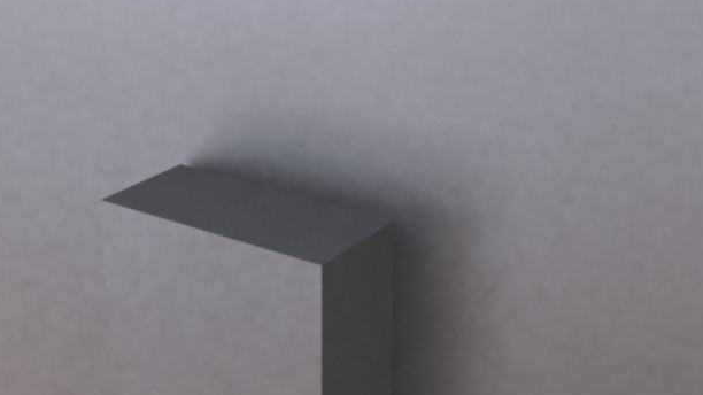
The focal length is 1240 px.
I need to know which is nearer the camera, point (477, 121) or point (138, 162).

Point (477, 121) is the nearer one.

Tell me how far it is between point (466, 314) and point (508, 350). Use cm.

My estimate is 1.1cm.

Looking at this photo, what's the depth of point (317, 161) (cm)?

Roughly 25.1cm.

